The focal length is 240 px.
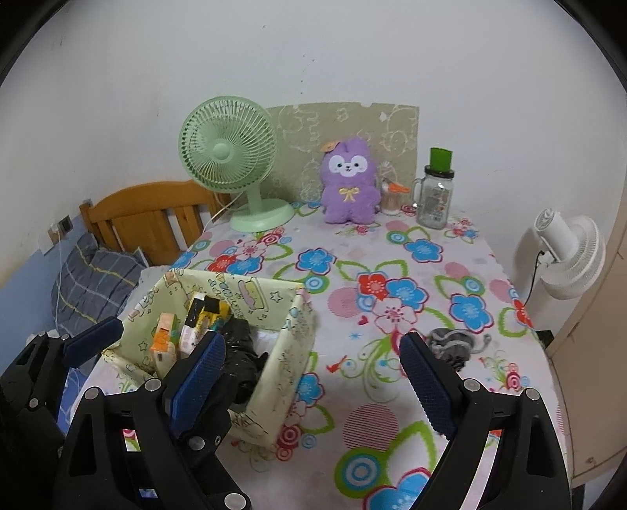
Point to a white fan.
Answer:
(568, 251)

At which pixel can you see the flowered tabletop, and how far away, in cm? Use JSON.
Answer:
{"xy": [392, 274], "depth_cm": 39.9}

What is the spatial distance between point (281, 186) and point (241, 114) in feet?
1.020

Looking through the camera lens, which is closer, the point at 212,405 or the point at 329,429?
the point at 212,405

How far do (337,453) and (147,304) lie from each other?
27.6 centimetres

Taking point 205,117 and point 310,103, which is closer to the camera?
point 205,117

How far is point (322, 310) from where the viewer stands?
34.9 centimetres

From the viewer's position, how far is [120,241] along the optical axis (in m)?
0.911

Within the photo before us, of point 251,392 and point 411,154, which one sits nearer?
point 251,392

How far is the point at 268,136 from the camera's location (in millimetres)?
413

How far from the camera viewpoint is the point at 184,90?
19.82 inches

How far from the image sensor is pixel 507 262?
2.186ft

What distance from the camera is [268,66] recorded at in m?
0.459

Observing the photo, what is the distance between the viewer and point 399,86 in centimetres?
44.7

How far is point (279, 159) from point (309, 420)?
2.054 feet

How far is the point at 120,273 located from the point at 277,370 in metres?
0.925

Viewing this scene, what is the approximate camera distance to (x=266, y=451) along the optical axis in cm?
19.3

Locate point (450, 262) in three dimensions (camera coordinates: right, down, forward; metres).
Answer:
(0.265, -0.012, 0.409)

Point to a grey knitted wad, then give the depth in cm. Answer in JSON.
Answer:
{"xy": [454, 346], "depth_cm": 22.7}

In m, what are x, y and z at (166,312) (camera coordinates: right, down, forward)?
(-0.195, 0.059, 0.278)
